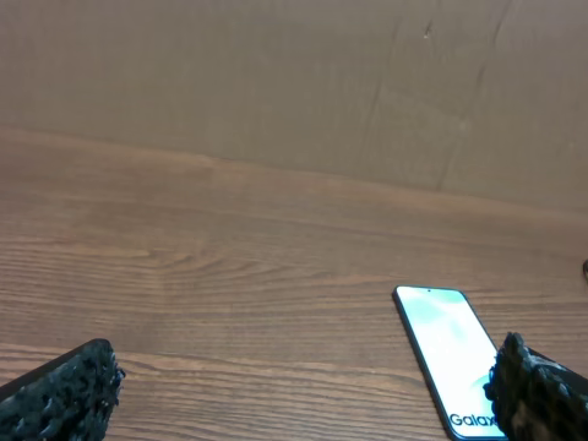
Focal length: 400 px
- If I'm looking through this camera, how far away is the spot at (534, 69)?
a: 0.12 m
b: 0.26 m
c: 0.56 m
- c
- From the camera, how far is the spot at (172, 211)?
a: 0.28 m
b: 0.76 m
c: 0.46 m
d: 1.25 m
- c
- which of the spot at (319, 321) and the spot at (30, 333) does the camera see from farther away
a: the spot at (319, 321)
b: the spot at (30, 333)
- a
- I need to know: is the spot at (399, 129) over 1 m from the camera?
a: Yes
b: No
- b
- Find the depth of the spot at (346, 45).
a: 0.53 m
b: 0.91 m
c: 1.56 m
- a
